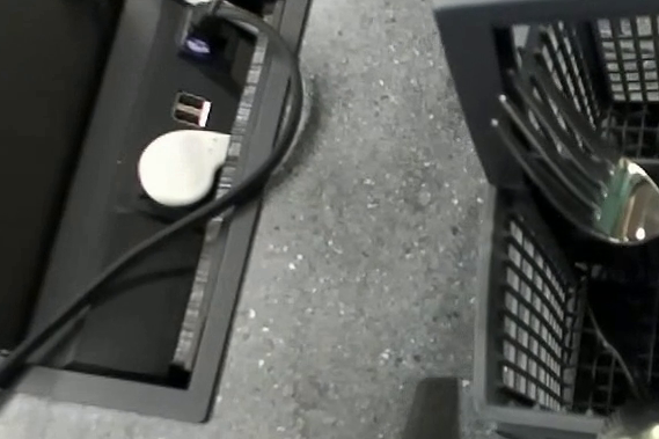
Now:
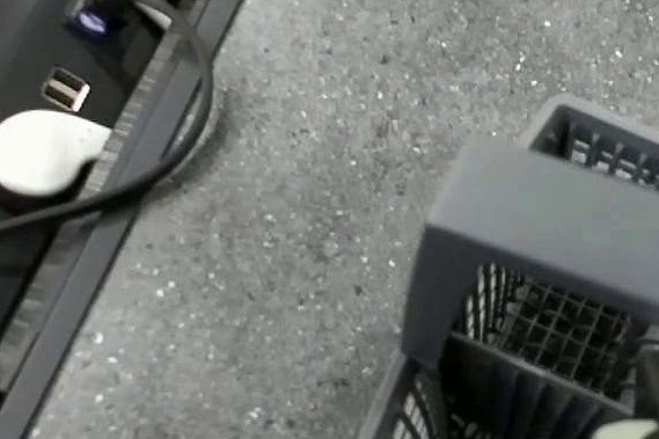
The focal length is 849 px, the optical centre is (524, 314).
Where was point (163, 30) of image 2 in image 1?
[255, 37]
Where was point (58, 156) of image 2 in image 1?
[195, 167]
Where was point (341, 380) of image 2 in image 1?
[452, 313]
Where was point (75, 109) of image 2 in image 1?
[202, 124]
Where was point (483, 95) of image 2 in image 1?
hidden
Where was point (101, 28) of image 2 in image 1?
[205, 49]
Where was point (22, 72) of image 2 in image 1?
[154, 103]
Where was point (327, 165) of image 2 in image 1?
[408, 123]
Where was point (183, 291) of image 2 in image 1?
[310, 261]
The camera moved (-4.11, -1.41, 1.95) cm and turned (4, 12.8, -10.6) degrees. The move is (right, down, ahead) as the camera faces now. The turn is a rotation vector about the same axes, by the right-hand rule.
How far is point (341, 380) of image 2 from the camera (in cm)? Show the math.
Match in image 1: (452, 313)
Lens distortion: small
Without the rotation = (452, 313) rotated by (-4, -12.8, 10.6) degrees = (251, 342)
Parallax in x = 251 - 341 = -90 px
Pixels from centre = 251 - 524 = -273 px
Depth = (focal length * move right - pixels from centre * move ahead) / parallax = (849 * (-4.11) - (-273) * 1.95) / (-90) = (-3489.39 - (-532.35)) / (-90) = -2957.04 / (-90) = 32.9 cm
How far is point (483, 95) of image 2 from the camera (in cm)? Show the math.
Match in image 1: hidden, so can't triangulate
Depth ~ 37.0 cm
